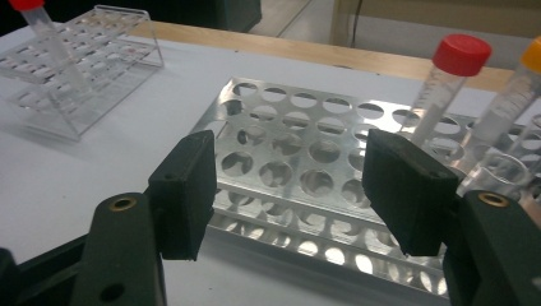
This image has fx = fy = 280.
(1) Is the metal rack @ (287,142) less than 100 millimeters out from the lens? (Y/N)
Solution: N
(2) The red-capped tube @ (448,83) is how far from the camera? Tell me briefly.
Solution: Around 131 millimeters.
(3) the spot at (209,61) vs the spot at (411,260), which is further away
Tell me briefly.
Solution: Probably the spot at (209,61).
